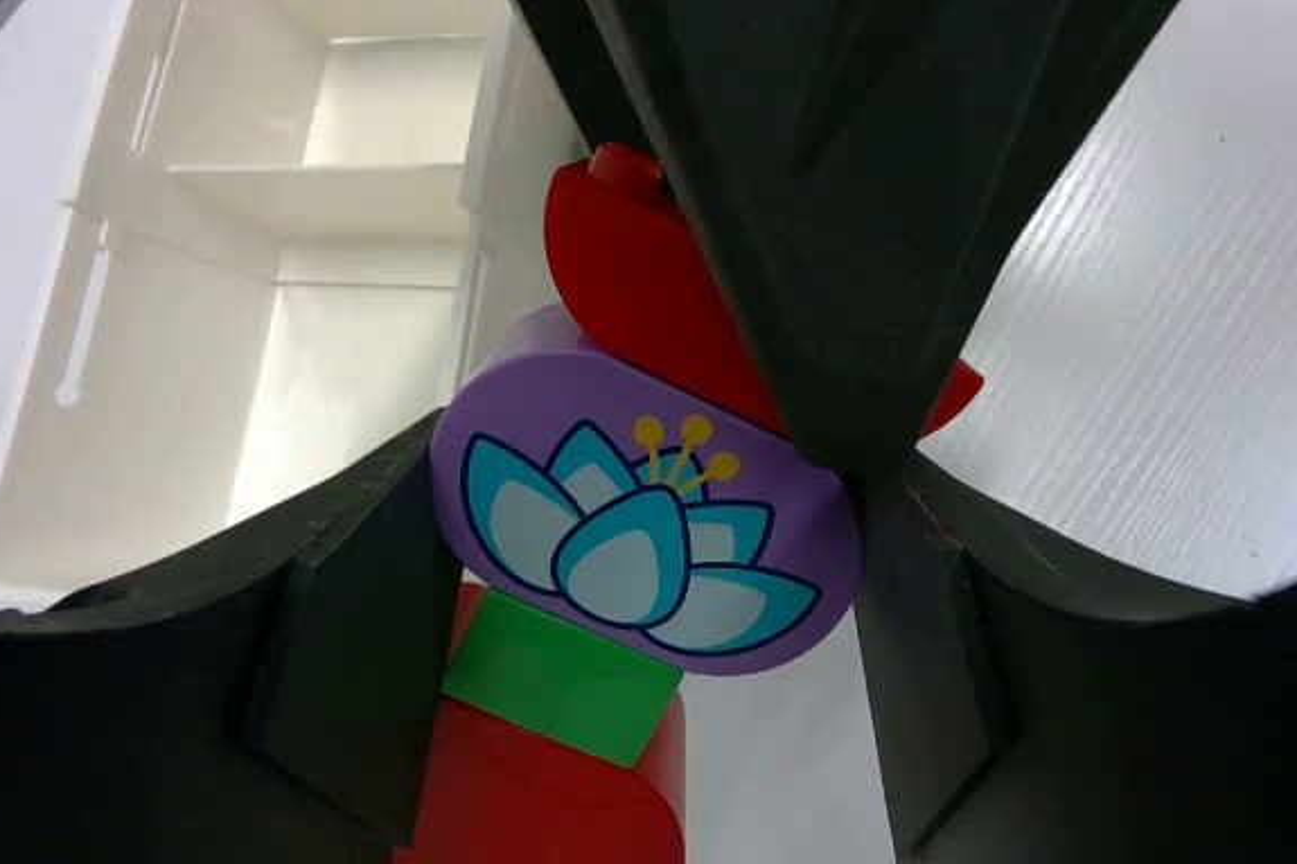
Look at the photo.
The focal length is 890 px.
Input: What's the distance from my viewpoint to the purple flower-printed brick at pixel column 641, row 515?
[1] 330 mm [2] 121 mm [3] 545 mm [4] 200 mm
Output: [2] 121 mm
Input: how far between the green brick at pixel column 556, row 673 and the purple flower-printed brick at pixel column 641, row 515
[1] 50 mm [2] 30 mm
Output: [2] 30 mm
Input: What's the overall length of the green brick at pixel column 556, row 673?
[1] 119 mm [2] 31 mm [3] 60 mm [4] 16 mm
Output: [2] 31 mm
